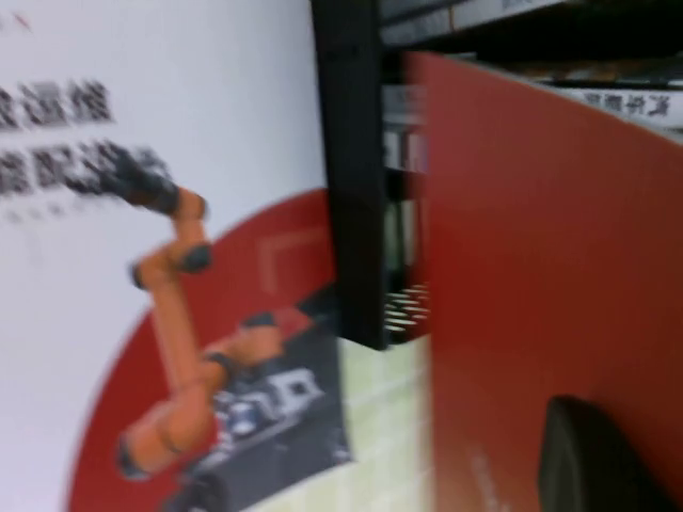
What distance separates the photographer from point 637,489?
81 mm

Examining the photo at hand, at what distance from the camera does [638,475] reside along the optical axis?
84 millimetres

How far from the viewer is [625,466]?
3.40 inches
